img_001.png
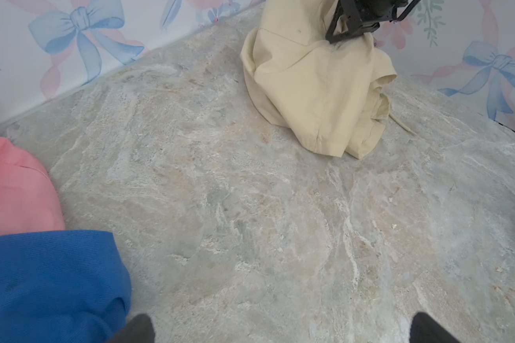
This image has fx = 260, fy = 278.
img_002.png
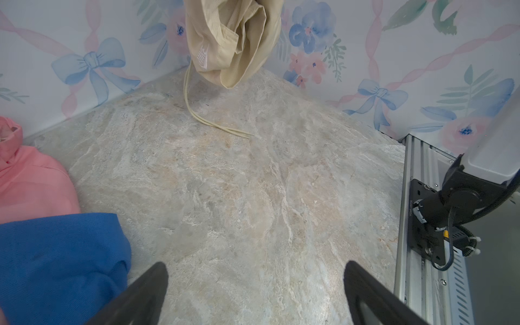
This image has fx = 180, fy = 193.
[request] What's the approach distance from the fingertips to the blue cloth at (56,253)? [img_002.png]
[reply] 0.088 m
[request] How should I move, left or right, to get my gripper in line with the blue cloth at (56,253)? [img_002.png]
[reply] left
